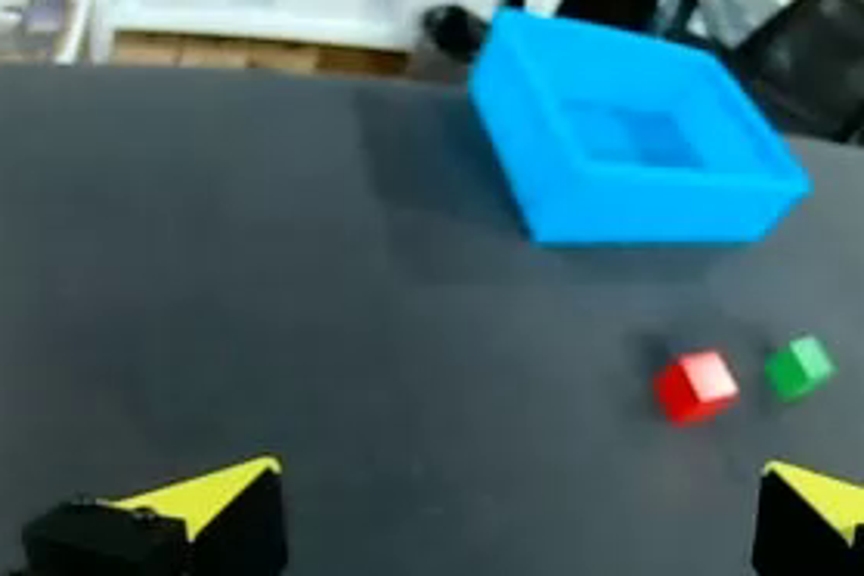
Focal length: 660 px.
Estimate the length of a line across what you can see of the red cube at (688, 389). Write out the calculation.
True size ≈ 4.5 cm
Edge pixels: (657, 403), (728, 372)
Size in pixels = √((728 − 657)² + (403 − 372)²) = 77 px
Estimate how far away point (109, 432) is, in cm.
22.0
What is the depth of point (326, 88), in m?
0.430
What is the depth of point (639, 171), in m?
0.387
